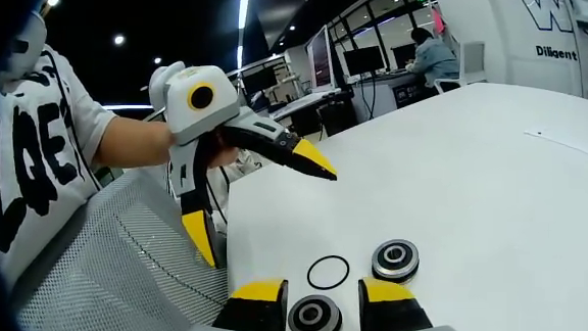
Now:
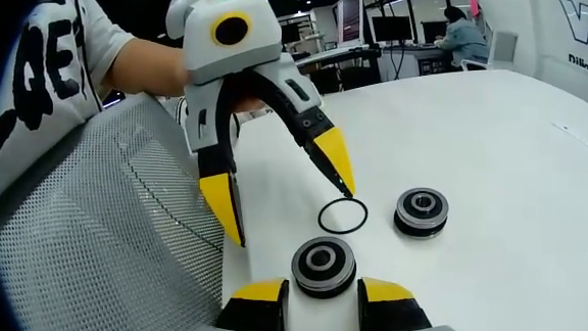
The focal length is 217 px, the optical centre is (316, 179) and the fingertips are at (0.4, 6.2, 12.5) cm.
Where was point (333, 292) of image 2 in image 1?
out of view
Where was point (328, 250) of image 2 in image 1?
[316, 307]
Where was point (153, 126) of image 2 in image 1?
[148, 199]
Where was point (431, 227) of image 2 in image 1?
[405, 274]
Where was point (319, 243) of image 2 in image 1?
[308, 301]
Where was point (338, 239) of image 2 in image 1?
[324, 296]
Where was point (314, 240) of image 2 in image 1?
[305, 299]
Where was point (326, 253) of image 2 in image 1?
[314, 310]
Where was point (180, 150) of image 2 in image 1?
[173, 217]
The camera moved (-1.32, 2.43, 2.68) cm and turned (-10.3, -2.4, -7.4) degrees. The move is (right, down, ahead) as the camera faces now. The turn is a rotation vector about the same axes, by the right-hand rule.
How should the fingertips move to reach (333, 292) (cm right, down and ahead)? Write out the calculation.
In image 1: out of view, so can't triangulate
Depth ≈ 12.4 cm
Right of the camera ≈ 1.1 cm
Down from the camera ≈ 7.2 cm
From the fingertips = (right, down, depth) - fingertips = (1.1, 7.2, 12.4) - (0.4, 6.2, 12.5) = (0.7, 1.0, -0.1) cm
Between the fingers? maybe
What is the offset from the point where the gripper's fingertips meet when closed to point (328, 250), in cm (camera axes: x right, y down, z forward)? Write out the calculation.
In image 1: (316, 307)
Lens distortion: too large to triangulate
Depth ≈ 13.9 cm
Right of the camera ≈ 0.8 cm
Down from the camera ≈ 4.8 cm
From the fingertips = (right, down, depth) - fingertips = (0.8, 4.8, 13.9) - (0.4, 6.2, 12.5) = (0.4, -1.4, 1.4) cm
Between the fingers? maybe
